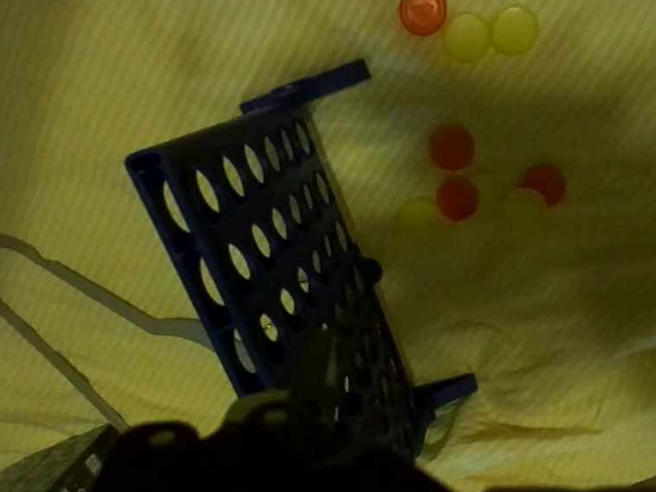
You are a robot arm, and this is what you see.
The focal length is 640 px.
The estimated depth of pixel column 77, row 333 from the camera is 21.8 in.
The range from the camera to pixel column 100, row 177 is 20.1 in.
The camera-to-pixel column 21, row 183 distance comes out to 20.6 in.
